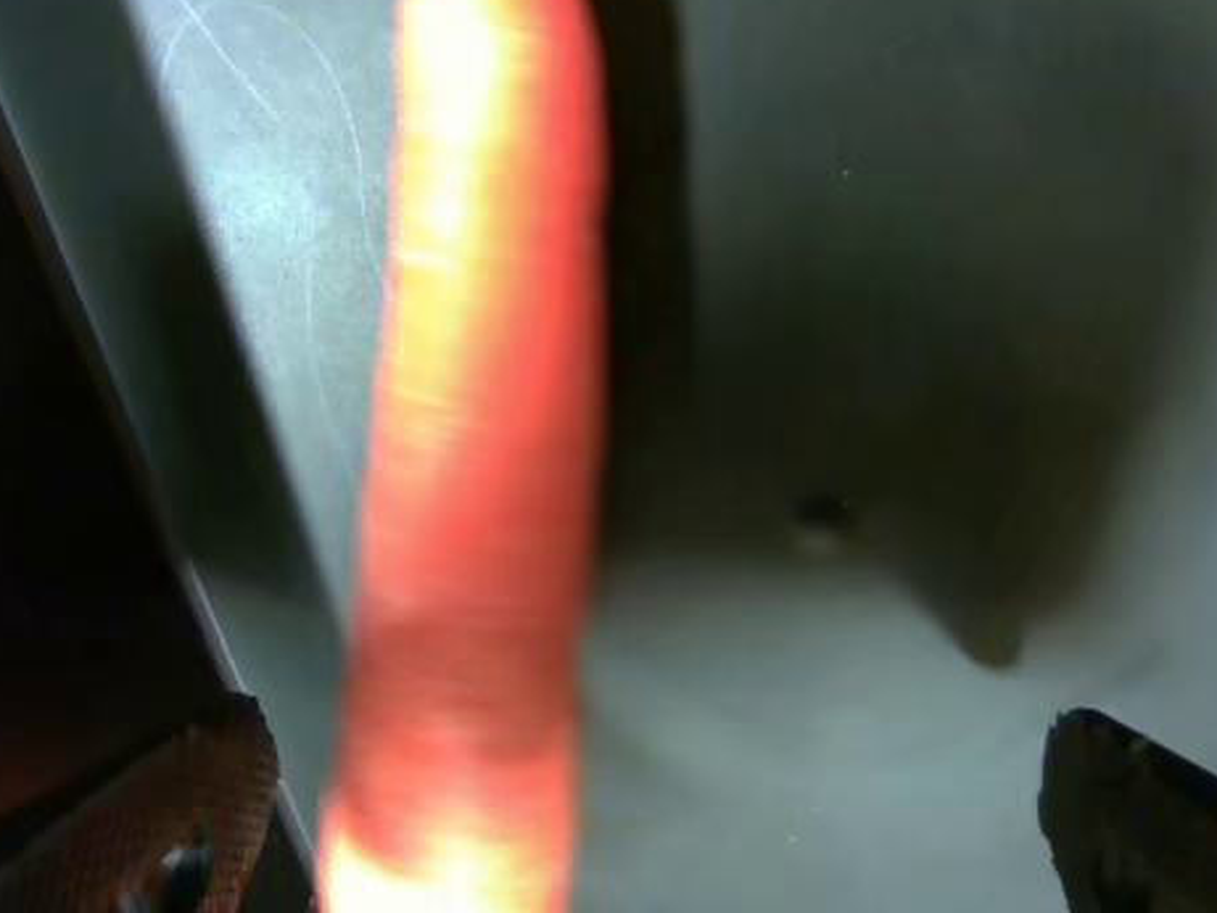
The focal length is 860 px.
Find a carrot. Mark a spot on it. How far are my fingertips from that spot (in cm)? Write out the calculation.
Where the fingertips would meet: pixel (652, 743), depth ≈ 9.5 cm
Carrot: pixel (450, 811), depth ≈ 8.8 cm
Forward = object depth − fingertip depth = 8.8 − 9.5 = -0.7 cm
Right of the fingertips ≈ -2.1 cm
Down from the fingertips ≈ 0.4 cm
Straight-line distance = √(forward² + right² + down²) = √((-0.7)² + (-2.1)² + 0.4²) = 2.2 cm
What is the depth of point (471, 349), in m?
0.08
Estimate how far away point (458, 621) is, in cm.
8.4
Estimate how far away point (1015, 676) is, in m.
0.10
